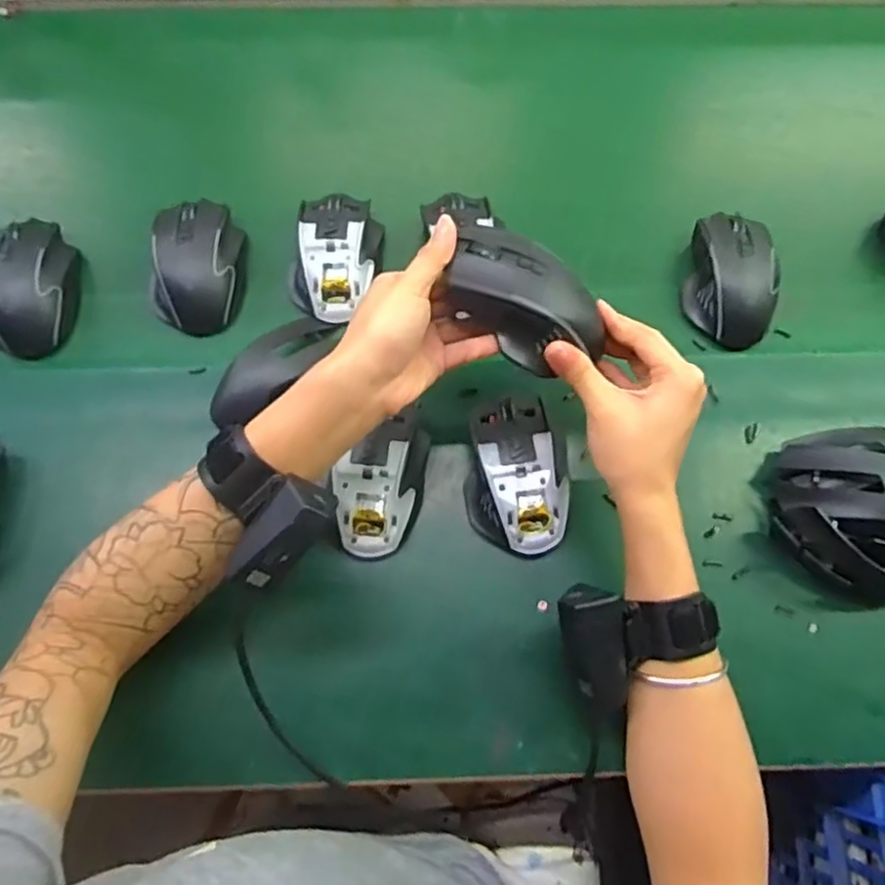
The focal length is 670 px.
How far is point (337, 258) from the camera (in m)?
0.535
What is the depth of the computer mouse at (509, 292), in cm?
41.7
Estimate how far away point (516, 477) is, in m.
0.462
